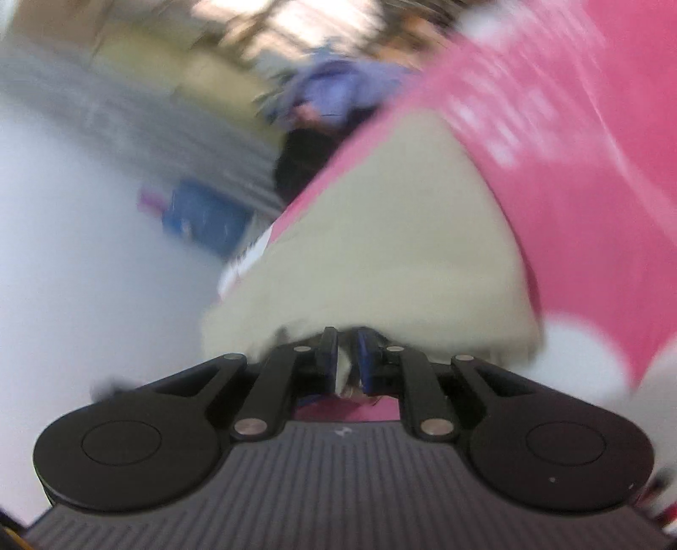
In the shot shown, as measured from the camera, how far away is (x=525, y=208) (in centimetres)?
18.2

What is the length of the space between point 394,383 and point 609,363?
0.117 meters

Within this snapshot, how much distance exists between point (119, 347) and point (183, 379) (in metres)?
1.270

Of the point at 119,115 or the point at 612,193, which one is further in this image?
the point at 119,115

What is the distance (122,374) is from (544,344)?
4.254 feet

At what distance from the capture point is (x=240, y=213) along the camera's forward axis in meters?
1.437

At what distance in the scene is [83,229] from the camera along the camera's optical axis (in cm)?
106.5

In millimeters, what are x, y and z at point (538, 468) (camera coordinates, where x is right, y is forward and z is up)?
(36, 42, -37)

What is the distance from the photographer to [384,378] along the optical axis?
9.2cm

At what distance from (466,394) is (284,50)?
3105mm

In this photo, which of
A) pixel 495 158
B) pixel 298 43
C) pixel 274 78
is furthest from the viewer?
pixel 298 43

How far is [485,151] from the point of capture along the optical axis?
0.228 meters

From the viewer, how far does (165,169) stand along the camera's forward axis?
1.217 meters

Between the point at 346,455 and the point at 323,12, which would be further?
the point at 323,12

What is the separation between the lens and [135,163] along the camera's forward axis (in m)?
1.211

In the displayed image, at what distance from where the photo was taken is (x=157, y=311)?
1.178 metres

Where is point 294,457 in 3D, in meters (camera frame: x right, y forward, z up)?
(-0.009, 0.051, -0.035)
